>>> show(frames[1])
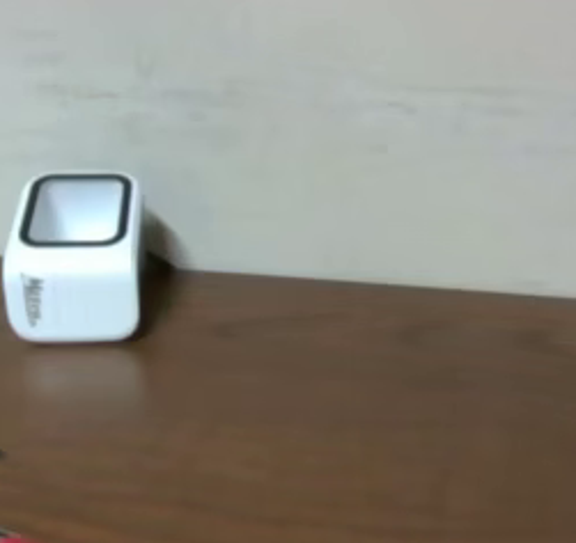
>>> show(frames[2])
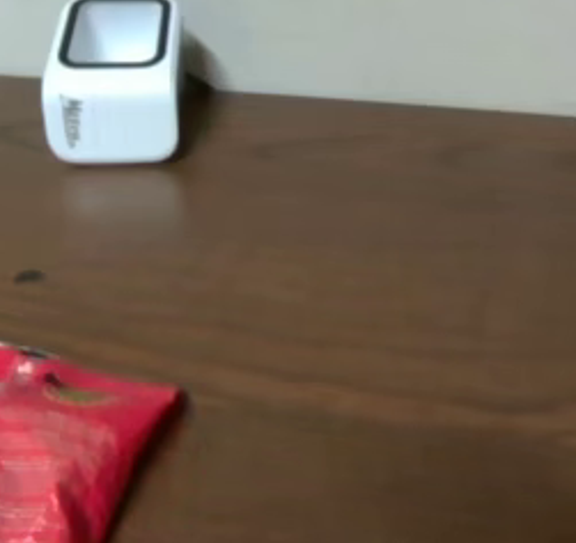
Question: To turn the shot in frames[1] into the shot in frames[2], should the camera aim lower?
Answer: yes

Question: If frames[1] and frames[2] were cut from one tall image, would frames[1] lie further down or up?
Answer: up

